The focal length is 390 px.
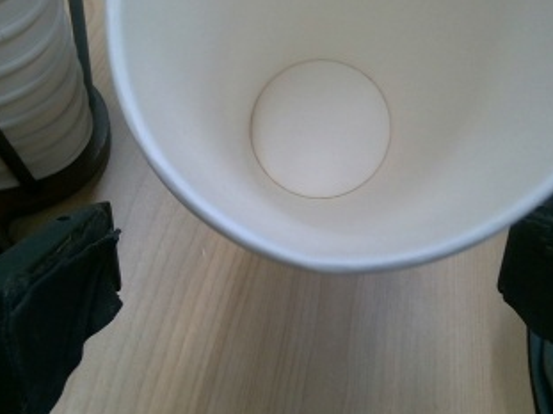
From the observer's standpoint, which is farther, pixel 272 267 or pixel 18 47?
pixel 272 267

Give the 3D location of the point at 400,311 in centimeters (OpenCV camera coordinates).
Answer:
(7.3, 6.2, 22.7)

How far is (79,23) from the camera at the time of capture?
184 millimetres

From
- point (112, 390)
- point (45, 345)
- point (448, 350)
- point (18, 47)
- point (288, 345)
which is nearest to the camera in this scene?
point (45, 345)

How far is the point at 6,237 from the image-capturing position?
184 mm

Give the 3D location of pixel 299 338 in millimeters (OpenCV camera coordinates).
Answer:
(12, 70, 205)

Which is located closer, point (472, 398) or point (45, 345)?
point (45, 345)

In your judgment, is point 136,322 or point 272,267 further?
point 272,267

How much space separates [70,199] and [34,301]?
0.166 meters

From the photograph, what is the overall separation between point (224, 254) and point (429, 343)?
0.420ft

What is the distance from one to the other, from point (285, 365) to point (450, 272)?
0.126m

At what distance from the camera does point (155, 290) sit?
0.198m

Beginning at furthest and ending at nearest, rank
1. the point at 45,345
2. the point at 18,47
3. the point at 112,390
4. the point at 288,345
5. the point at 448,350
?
the point at 448,350, the point at 288,345, the point at 112,390, the point at 18,47, the point at 45,345

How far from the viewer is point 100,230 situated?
0.081 meters

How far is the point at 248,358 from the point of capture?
0.636ft

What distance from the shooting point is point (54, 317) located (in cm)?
6.6

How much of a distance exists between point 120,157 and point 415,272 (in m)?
0.194

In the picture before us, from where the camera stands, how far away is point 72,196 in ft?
0.688

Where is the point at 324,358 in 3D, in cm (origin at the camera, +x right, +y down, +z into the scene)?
(2.5, 8.0, 20.4)

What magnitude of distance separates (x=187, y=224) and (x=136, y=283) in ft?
0.141

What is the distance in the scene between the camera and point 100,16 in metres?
0.276

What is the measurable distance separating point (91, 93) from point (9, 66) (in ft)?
0.274

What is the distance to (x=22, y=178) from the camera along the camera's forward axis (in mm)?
181
